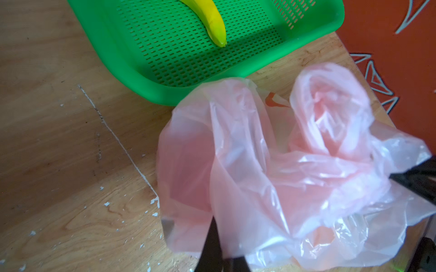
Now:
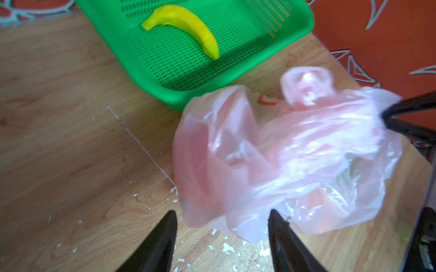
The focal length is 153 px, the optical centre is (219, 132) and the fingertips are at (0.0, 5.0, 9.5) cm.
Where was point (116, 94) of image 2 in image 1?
[94, 75]
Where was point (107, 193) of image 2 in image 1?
[72, 199]
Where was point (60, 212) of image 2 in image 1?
[8, 219]
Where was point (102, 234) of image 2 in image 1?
[60, 250]
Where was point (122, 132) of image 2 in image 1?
[98, 124]
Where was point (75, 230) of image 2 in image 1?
[25, 243]
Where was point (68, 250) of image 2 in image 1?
[15, 267]
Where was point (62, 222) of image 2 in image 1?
[9, 232]
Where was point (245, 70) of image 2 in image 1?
[257, 68]
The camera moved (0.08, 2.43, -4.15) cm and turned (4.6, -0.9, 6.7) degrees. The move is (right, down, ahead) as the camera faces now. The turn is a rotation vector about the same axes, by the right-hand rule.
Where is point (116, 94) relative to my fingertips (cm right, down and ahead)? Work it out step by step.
In image 1: (94, 75)
Lens distortion: small
Without the rotation = (94, 75) rotated by (-4.6, 0.9, -6.7) degrees = (96, 103)
Disparity in x = 96 − 116 = -20 px
Pixels from centre = 96 − 219 = -123 px
Depth = (focal length × move right − pixels from centre × move ahead) / disparity = (153 × 0.08 − (-123) × (-4.15)) / (-20) = (12.24 − 510.45) / (-20) = -498.21 / (-20) = 24.9 cm
Right of the camera ≈ -16.9 cm
Down from the camera ≈ -5.8 cm
Offset = (right, down, depth) − fingertips = (-16.9, -5.8, 24.9) − (0.0, 5.0, 9.5) = (-16.9, -10.8, 15.4) cm
Would the fingertips close on that exact spot? no
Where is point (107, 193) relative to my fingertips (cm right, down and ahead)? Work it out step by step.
In image 1: (72, 199)
Lens distortion: small
Without the rotation = (72, 199) rotated by (-4.6, 0.9, -6.7) degrees = (80, 230)
Disparity in y = 230 − 193 = 37 px
Pixels from centre = 230 − 132 = 98 px
Depth = (focal length × move down − pixels from centre × move ahead) / disparity = (153 × 2.43 − 98 × (-4.15)) / 37 = (371.79 − (-406.7)) / 37 = 778.49 / 37 = 21.0 cm
Right of the camera ≈ -15.4 cm
Down from the camera ≈ 8.0 cm
Offset = (right, down, depth) − fingertips = (-15.4, 8.0, 21.0) − (0.0, 5.0, 9.5) = (-15.4, 3.0, 11.5) cm
Would the fingertips close on that exact spot? no
